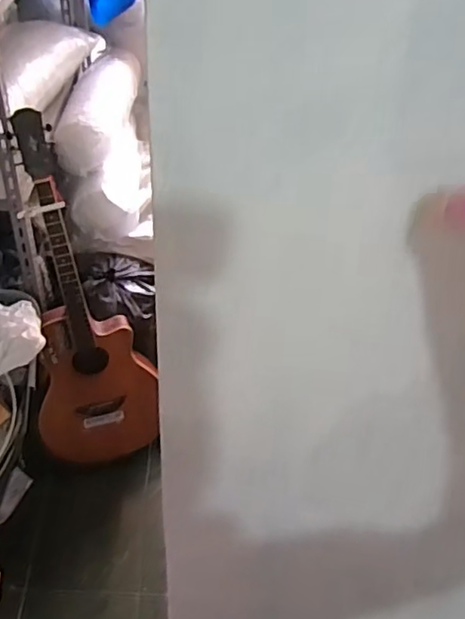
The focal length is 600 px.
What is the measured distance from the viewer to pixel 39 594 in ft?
4.981

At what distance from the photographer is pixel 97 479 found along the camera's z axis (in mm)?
1735

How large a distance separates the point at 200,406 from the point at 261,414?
2.31 inches

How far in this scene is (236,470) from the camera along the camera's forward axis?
0.623 m

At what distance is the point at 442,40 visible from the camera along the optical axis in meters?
0.364

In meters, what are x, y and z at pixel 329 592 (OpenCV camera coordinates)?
(0.127, 0.386, 0.802)

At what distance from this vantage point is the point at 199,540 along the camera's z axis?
2.376 feet

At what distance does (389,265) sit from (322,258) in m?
0.047

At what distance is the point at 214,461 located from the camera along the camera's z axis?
2.022 feet

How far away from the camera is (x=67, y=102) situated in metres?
2.022

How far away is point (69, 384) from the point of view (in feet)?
5.414

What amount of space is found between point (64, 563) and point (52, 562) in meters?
0.034

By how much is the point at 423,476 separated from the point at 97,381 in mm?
1238

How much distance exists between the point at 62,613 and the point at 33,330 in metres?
0.772

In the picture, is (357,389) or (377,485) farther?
(377,485)

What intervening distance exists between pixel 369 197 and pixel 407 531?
437 millimetres

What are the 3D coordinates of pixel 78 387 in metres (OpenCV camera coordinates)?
(-0.449, 0.230, 1.666)

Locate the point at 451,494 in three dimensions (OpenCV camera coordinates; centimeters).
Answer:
(22.5, 19.8, 64.3)

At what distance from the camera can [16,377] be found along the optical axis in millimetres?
1422
